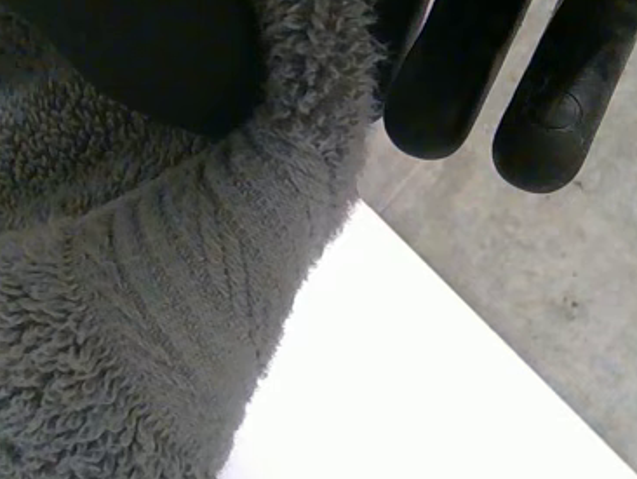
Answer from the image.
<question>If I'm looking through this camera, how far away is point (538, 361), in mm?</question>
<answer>696 mm.</answer>
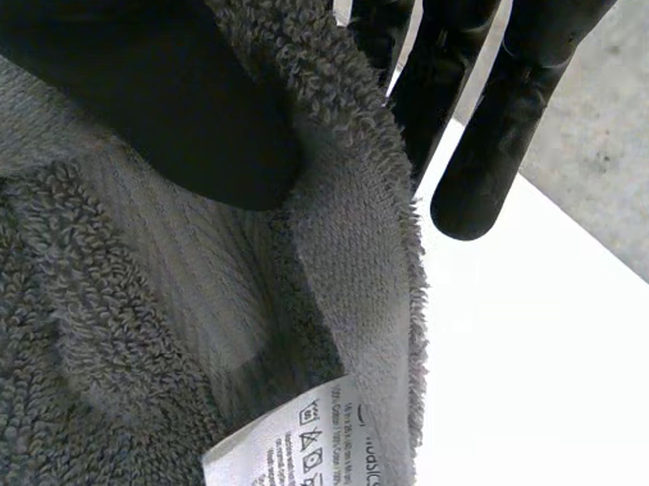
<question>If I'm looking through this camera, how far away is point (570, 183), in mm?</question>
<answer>608 mm.</answer>
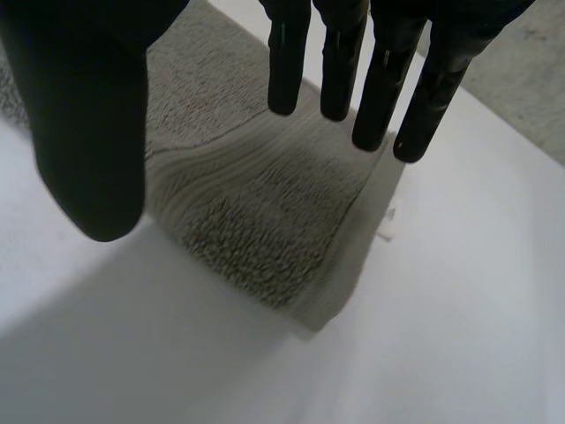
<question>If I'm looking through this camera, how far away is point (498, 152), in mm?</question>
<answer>450 mm.</answer>
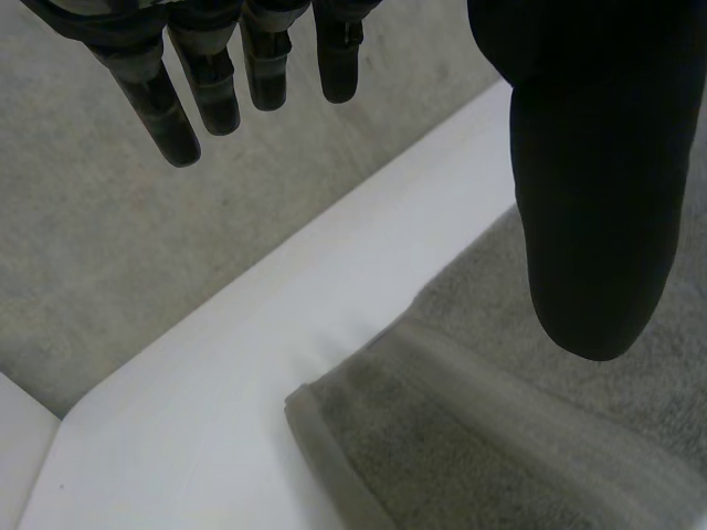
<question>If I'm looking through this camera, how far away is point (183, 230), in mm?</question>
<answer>615 mm.</answer>
